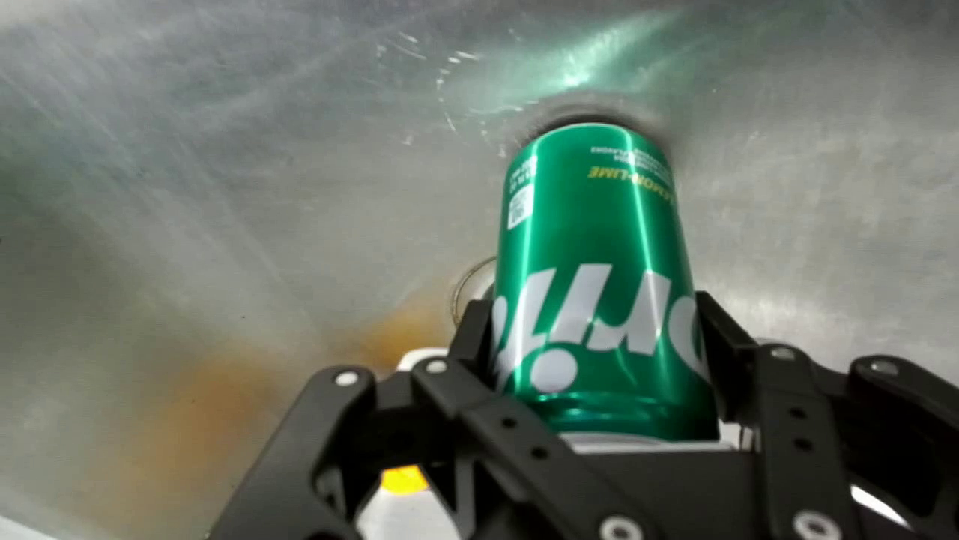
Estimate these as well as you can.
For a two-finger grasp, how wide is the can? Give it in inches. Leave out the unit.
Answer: 1.9
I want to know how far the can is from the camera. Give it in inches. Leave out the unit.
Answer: 5.1
